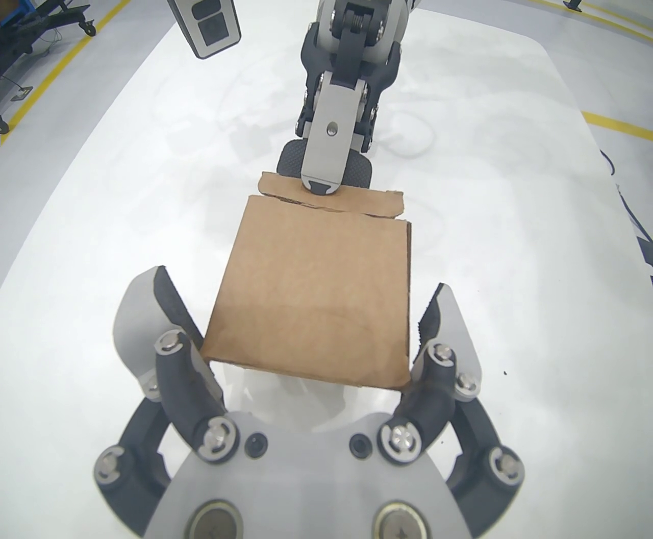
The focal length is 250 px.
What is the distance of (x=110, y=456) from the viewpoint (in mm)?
64

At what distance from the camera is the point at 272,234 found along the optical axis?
125 mm

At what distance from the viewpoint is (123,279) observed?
0.186m

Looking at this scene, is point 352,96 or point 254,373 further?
point 254,373

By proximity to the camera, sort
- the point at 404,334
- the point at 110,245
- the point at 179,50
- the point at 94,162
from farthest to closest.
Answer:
the point at 179,50, the point at 94,162, the point at 110,245, the point at 404,334

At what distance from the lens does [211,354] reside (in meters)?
0.097

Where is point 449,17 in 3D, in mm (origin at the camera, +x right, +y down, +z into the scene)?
(234, -436, 376)

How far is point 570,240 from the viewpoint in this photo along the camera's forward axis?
0.715ft

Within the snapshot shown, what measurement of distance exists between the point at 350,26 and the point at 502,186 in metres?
0.226

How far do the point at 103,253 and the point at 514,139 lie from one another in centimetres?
43.4

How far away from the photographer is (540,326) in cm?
18.6

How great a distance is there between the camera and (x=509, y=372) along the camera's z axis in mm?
172

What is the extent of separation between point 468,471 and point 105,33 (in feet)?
8.739

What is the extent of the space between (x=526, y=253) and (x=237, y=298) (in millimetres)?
249

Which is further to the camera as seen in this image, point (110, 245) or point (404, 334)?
point (110, 245)

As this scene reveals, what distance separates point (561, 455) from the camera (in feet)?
0.495

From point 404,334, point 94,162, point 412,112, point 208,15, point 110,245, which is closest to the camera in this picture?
point 404,334

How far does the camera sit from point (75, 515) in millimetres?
125

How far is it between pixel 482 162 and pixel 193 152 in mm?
297

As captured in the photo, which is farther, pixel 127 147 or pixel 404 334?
pixel 127 147

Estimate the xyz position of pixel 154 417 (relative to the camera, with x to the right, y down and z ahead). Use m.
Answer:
(-0.052, 0.047, 0.077)

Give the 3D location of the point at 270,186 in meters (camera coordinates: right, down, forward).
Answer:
(-0.024, -0.049, 0.136)

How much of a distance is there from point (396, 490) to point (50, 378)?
9.03 inches
